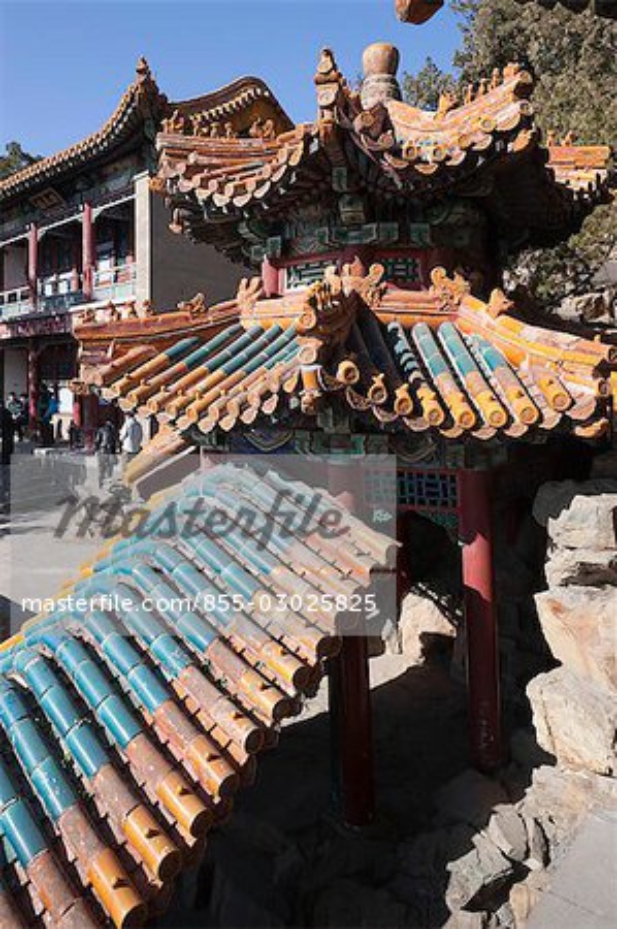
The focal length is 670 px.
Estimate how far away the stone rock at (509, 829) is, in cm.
412.3
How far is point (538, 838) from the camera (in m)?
4.039
